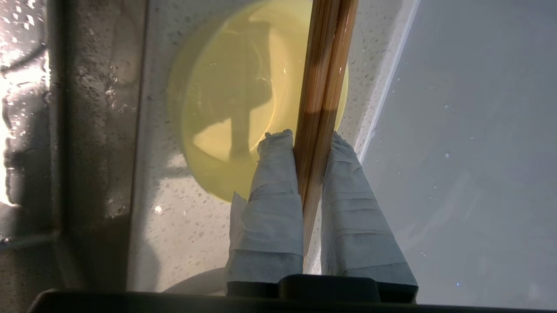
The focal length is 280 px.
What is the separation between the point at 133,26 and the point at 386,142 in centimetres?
24.1

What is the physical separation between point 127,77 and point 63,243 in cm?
28.5

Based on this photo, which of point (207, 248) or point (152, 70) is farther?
point (207, 248)

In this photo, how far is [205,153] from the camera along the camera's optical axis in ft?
0.66

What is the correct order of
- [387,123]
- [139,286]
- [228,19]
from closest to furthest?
[228,19] → [139,286] → [387,123]

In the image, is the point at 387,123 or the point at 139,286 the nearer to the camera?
the point at 139,286

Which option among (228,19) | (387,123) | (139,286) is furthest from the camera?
(387,123)

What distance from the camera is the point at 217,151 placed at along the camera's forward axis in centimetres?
20.8

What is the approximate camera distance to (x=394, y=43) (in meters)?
0.26

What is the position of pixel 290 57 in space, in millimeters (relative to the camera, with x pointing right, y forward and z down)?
(9, 208, -74)

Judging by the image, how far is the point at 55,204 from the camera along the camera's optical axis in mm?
345

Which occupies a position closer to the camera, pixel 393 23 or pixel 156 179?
pixel 156 179

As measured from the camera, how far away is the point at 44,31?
28.9cm

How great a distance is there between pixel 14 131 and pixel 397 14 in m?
0.41

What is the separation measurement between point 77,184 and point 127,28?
0.698 feet

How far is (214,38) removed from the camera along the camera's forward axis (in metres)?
0.17

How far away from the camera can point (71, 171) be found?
1.058 ft

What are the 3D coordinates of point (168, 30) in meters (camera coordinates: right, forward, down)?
(-0.063, 0.161, -0.073)

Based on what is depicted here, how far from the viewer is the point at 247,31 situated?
18.2cm

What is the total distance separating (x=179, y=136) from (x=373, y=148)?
0.20m

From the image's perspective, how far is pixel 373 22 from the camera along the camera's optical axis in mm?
241

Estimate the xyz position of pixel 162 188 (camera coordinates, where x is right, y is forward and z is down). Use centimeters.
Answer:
(-8.3, 20.0, 2.3)
